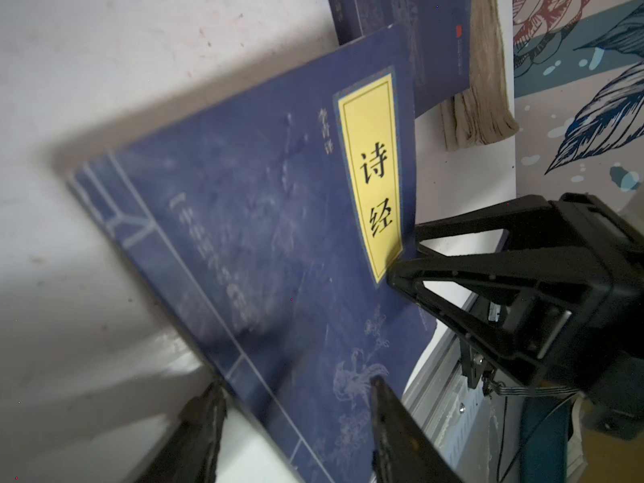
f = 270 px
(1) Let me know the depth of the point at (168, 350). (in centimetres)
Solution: approx. 8.4cm
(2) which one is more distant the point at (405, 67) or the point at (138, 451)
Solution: the point at (405, 67)
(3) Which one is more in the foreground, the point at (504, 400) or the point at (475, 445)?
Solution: the point at (475, 445)
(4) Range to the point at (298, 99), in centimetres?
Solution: approx. 9.2cm
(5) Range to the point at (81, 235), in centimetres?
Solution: approx. 6.1cm
